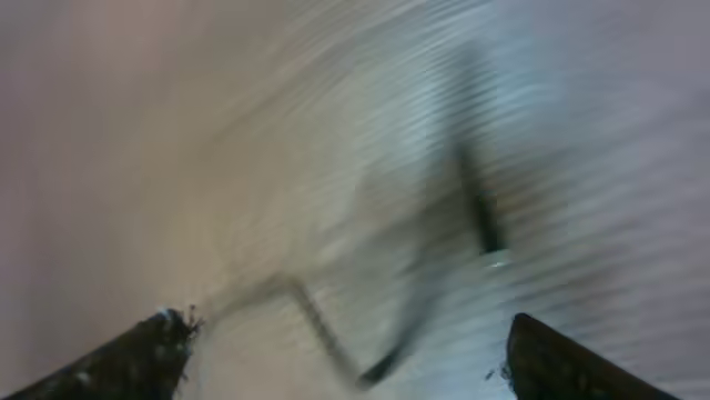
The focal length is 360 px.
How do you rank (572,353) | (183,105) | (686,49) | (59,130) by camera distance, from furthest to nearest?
(59,130) > (183,105) > (686,49) > (572,353)

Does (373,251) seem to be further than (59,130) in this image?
No

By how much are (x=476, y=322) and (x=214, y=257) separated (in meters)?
0.17

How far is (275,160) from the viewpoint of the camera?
0.23 m

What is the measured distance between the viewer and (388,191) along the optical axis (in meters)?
0.21

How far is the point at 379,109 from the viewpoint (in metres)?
0.20

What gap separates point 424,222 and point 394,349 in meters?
0.08

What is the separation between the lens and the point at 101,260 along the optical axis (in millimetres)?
287

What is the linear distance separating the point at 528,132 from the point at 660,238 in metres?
0.08

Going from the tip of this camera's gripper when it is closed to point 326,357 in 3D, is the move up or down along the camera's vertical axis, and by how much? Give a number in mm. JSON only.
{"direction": "down", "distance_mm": 67}

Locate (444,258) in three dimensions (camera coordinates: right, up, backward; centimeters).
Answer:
(5.2, -3.3, -20.0)

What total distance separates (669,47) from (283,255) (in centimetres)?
22.5

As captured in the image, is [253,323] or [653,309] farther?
[253,323]

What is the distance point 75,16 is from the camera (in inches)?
10.56

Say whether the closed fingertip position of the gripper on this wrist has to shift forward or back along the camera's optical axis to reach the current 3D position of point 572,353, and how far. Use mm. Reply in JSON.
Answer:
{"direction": "back", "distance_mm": 23}

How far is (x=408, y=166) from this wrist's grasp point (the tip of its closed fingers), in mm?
123

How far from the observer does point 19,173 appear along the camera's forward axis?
308 mm

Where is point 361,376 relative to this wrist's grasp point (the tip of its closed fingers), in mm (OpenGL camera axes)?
(6, -76, -130)

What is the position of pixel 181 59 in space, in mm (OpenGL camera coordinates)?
(-115, 94, -242)

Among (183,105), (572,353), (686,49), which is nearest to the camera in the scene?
(572,353)

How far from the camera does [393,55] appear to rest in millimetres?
197

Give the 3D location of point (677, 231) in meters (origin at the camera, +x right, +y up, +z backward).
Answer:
(0.151, -0.015, -0.165)

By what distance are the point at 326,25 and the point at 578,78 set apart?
135 mm

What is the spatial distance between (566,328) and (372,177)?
0.423ft

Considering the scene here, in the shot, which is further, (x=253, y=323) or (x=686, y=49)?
(x=253, y=323)

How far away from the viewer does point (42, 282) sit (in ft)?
1.03

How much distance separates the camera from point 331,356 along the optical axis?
23.0 cm
